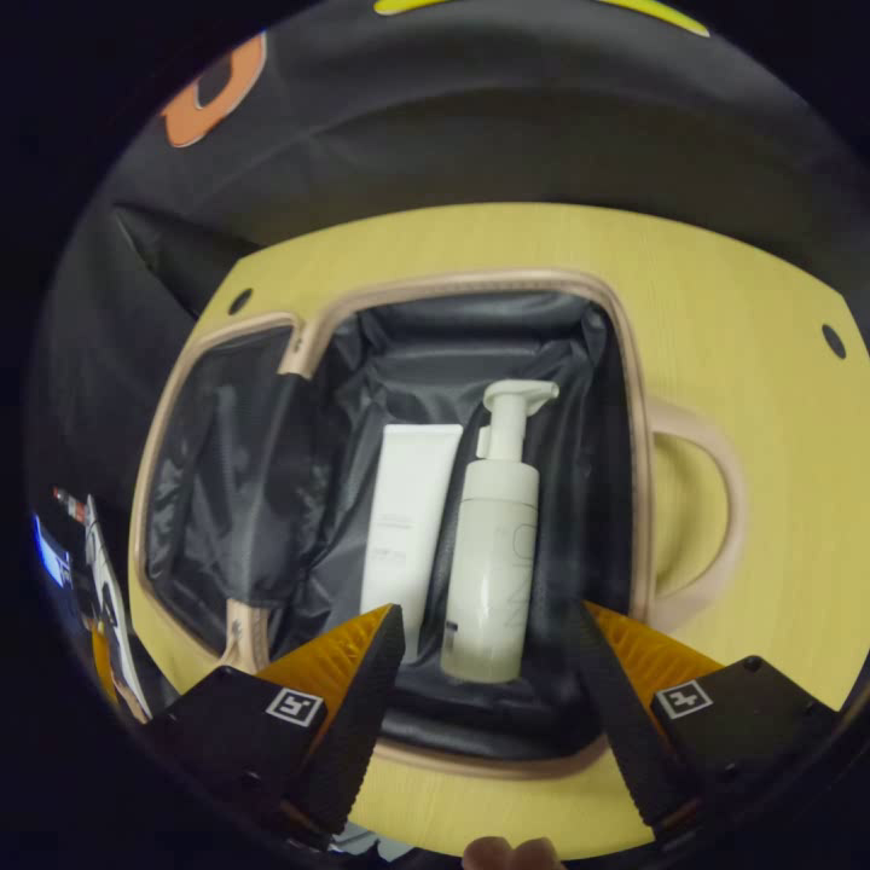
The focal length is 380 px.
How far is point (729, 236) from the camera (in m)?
0.354
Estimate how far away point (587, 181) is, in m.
0.346
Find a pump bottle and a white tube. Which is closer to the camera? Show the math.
Pump bottle: pixel (493, 556), depth ≈ 17.6 cm
White tube: pixel (409, 520), depth ≈ 22.6 cm
Compare the depths: 17.6 < 22.6
Closer to the camera: pump bottle
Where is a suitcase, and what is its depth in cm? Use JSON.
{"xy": [634, 483], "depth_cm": 16.5}
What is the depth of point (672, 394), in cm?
27.7
